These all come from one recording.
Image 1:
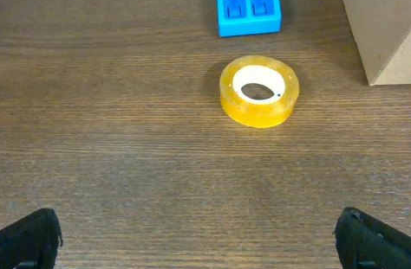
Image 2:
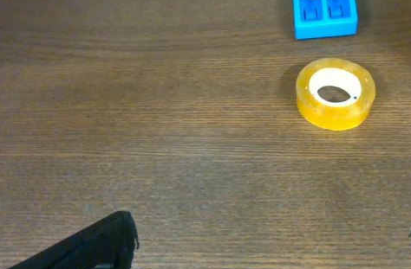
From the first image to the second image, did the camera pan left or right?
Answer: left
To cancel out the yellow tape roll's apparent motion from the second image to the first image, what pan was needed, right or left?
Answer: left
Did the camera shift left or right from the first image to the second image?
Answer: left
